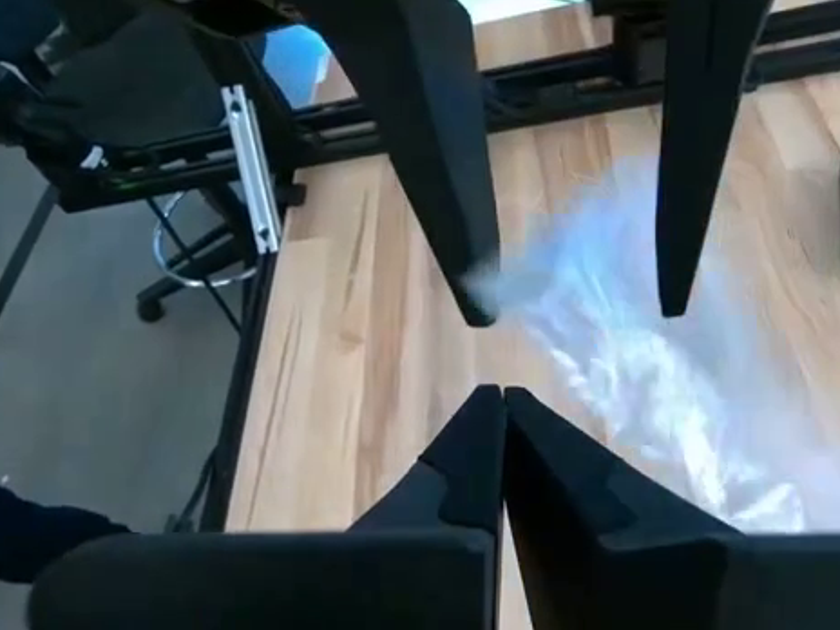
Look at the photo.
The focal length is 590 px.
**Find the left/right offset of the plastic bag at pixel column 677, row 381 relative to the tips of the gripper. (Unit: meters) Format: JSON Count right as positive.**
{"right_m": 0.145}

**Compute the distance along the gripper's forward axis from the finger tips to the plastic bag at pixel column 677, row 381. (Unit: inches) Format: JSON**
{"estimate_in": 10.3}

